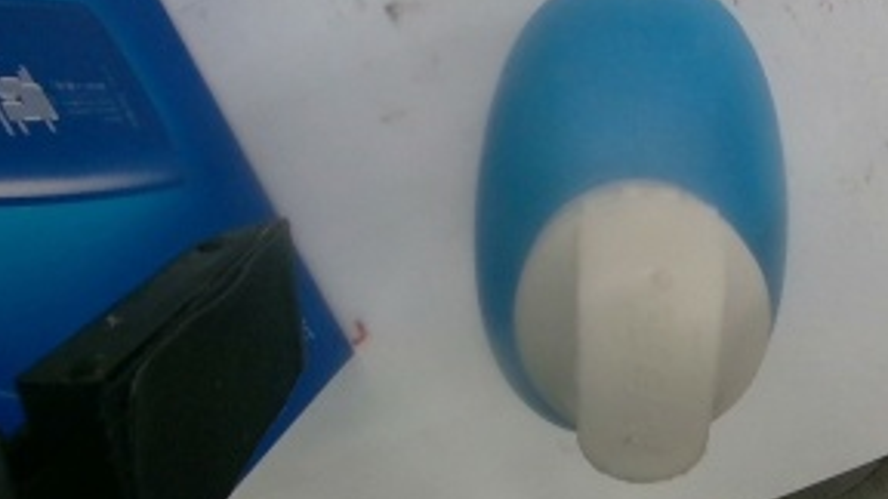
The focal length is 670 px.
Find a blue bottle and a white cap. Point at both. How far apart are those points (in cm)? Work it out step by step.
Blue bottle: at (633, 177), depth: about 9.0 cm
White cap: at (642, 309), depth: about 7.7 cm
Difference in the image plane: about 1.6 cm
Depth difference = 9.0 - 7.7 = 1.3 cm
Distance = sqrt(difference in the image plane^2 + depth difference^2) = sqrt(1.6^2 + 1.3^2) = 2.1 cm
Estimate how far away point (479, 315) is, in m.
0.286
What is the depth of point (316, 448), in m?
0.302
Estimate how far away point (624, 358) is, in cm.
7.6
